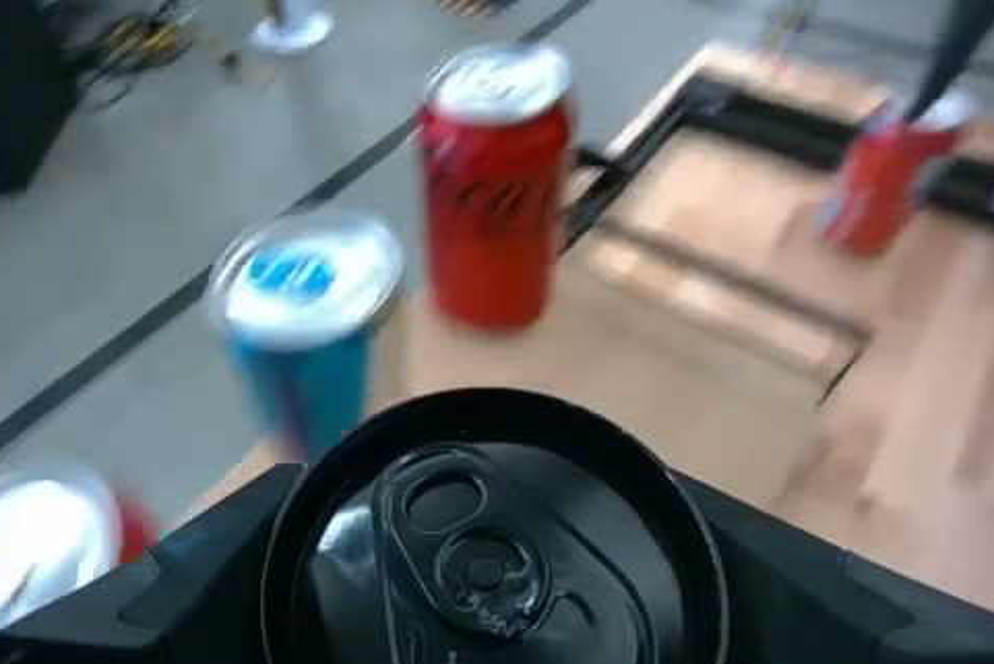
[request] If I'm facing the camera, should I look to my left or right of the red can at pixel (497, 114) to find the silver blue-topped can at pixel (308, 269)?
[A] left
[B] right
[reply] [B]
[request] From the camera's view, the space between the red can at pixel (497, 114) and the silver blue-topped can at pixel (308, 269) lies on which side of the silver blue-topped can at pixel (308, 269), right or left?
[A] left
[B] right
[reply] [B]
